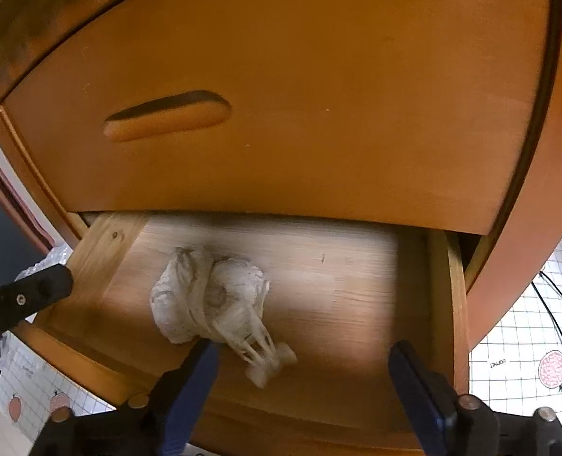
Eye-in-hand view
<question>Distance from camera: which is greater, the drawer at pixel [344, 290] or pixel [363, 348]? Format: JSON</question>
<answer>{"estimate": "drawer at pixel [344, 290]"}</answer>
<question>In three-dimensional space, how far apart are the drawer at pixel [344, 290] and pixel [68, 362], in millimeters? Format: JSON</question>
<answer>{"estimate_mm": 224}</answer>
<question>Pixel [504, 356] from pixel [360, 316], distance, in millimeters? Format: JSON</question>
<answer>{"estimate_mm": 293}</answer>
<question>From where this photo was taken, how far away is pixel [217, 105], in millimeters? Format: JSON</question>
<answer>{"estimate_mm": 137}</answer>
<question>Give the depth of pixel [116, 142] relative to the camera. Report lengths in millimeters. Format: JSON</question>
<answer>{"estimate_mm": 169}</answer>
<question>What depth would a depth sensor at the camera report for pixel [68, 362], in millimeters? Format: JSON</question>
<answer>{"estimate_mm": 131}</answer>
